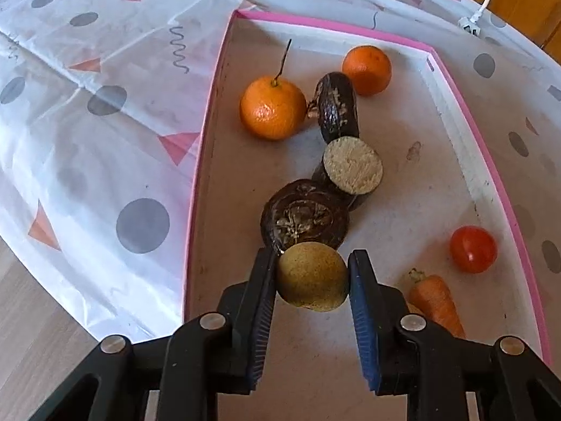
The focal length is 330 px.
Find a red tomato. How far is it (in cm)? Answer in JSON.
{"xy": [473, 249], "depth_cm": 17.3}
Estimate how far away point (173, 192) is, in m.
0.174
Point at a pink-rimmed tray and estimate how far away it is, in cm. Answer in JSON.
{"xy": [491, 168], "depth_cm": 21.0}
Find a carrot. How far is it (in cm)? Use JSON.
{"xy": [437, 303], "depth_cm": 15.0}
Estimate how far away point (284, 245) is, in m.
0.152
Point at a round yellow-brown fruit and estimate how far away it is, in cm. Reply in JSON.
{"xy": [312, 276], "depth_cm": 10.5}
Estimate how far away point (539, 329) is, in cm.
14.3
